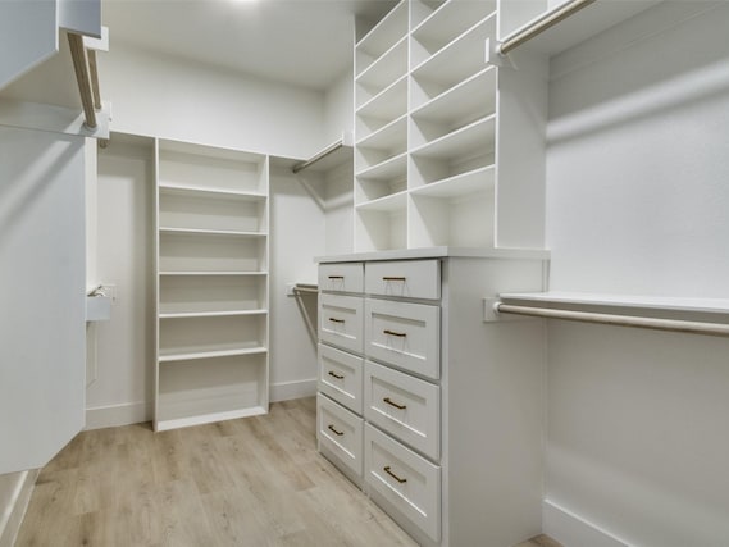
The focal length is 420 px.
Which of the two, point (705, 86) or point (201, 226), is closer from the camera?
point (705, 86)

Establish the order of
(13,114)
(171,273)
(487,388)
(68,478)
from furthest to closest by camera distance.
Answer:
(171,273) > (68,478) > (487,388) > (13,114)

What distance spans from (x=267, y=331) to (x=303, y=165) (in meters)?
1.29

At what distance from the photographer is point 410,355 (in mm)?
1602

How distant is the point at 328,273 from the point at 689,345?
1.53 m

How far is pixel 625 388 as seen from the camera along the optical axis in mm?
1431

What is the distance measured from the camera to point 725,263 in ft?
3.89

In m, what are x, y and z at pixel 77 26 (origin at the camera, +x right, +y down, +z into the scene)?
(-0.48, -0.42, 0.69)

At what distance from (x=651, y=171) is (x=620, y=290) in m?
0.40

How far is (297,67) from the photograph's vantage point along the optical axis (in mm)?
3088

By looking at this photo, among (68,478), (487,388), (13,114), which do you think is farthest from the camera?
(68,478)

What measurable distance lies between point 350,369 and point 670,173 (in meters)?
1.47

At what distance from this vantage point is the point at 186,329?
293 cm

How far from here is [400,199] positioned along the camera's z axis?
219 cm

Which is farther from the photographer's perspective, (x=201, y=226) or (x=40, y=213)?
(x=201, y=226)

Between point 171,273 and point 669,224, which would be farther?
point 171,273

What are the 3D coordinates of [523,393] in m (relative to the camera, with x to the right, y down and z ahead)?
(0.61, 0.46, 1.60)

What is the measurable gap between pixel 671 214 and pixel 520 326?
0.60 m

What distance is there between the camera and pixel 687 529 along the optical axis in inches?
49.7

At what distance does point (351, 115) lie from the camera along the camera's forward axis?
304 cm

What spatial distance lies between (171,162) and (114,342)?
4.25 ft

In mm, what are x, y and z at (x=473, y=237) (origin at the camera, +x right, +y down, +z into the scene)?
(526, -174, 2029)

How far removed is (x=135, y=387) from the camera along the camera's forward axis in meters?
2.83
